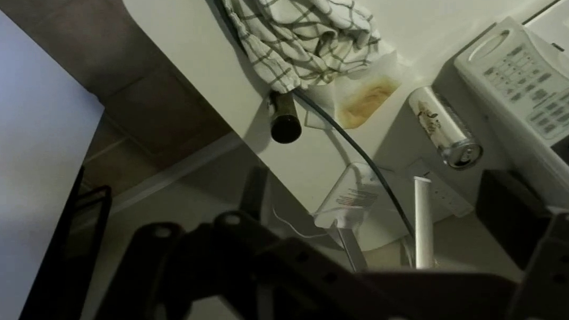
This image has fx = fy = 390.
(1) The silver can: how wide?
Solution: About 2.1 in
(2) Looking at this photo, is the checked cloth or the stained paper farther from where the picture was taken?
Solution: The stained paper
(3) Tell me the distance between the camera and the spice bottle.
Solution: About 21.7 in
